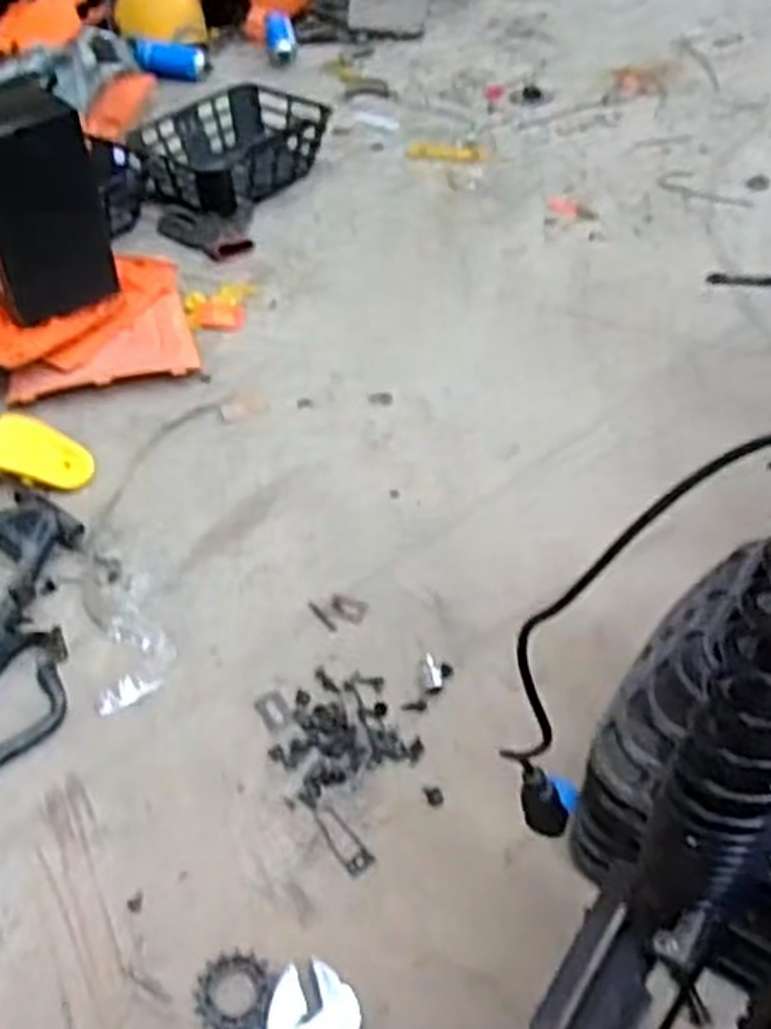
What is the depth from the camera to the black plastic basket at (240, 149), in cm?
168.8
